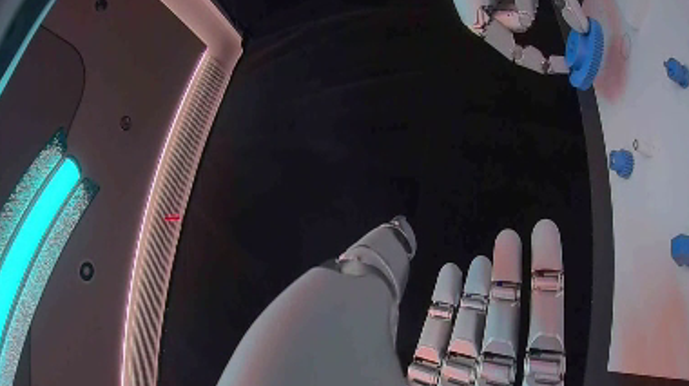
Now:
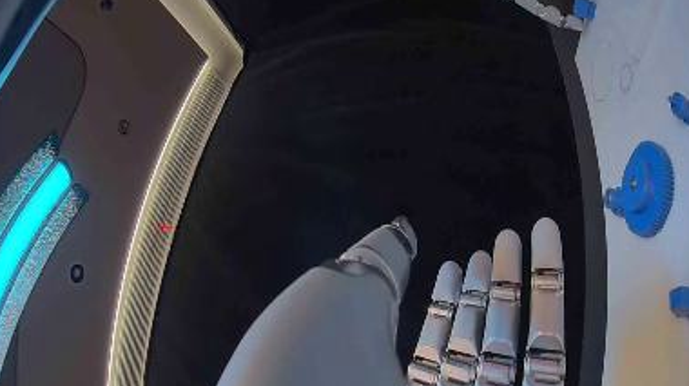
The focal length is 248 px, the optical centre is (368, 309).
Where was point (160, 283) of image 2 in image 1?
[169, 274]
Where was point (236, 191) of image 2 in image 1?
[242, 176]
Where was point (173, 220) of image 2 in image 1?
[180, 210]
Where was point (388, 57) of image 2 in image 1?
[390, 34]
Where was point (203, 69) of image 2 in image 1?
[203, 59]
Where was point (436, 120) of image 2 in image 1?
[441, 95]
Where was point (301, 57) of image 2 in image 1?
[302, 39]
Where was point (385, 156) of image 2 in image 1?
[391, 132]
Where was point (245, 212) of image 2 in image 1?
[253, 197]
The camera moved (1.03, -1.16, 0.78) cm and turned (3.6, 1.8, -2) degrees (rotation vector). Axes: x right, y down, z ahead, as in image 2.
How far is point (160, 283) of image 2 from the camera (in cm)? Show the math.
Same point in image 1: (169, 274)
Lens distortion: too large to triangulate
Estimated depth ≈ 102.7 cm
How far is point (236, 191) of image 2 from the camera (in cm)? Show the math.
Same point in image 1: (242, 176)
Lens distortion: too large to triangulate
Estimated depth ≈ 89.4 cm
